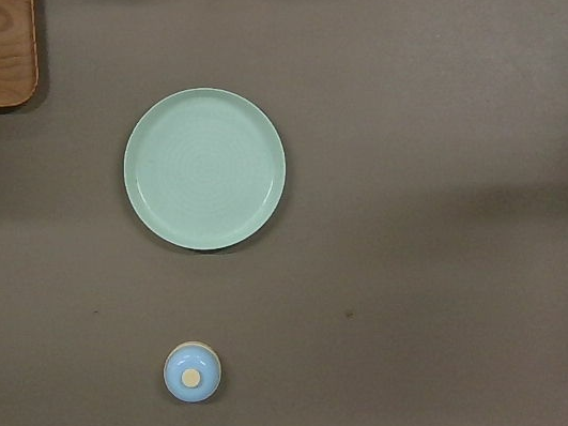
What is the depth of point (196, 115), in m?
0.855
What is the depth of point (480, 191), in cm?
84.8
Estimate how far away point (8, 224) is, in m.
0.845
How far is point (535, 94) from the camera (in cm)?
85.2
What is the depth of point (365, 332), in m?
0.837
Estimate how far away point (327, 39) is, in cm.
86.9
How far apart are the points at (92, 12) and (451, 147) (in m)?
0.451
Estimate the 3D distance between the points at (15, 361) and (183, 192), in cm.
27.1
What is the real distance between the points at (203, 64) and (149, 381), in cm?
36.8
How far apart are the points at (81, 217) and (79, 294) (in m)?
0.088
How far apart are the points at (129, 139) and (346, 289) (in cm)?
30.3
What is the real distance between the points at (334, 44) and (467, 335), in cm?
37.0
